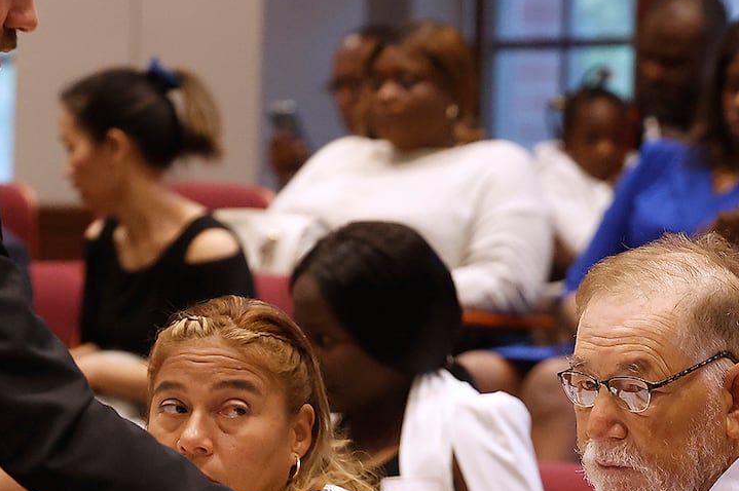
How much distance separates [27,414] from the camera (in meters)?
3.86

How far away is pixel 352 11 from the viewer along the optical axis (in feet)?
57.6

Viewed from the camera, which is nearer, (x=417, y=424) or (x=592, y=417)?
(x=592, y=417)

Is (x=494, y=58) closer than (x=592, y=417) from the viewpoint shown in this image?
No

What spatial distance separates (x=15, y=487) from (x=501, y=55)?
9.08 metres

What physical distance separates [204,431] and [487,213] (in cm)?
516

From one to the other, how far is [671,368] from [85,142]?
619 centimetres

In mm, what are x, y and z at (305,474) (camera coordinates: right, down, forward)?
(-89, 320, 5673)

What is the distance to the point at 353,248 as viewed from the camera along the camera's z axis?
7.46 metres

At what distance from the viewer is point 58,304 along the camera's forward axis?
11.7 metres

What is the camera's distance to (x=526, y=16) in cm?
1759

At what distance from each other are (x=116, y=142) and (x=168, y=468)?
6.83 metres

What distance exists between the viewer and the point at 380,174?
11232mm

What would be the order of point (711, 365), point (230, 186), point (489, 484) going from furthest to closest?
point (230, 186), point (489, 484), point (711, 365)

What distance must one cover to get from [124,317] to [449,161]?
1052 mm

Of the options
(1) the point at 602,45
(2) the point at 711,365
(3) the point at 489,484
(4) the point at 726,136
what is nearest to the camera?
(2) the point at 711,365

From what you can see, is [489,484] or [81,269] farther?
[81,269]

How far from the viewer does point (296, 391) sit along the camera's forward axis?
5.65m

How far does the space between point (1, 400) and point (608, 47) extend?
43.6 ft

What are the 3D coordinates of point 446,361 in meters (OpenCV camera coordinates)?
(0.15, 0.22, 7.63)

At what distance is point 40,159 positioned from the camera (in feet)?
60.9

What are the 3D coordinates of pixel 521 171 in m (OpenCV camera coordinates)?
(0.41, -0.20, 10.85)

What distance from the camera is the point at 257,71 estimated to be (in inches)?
672
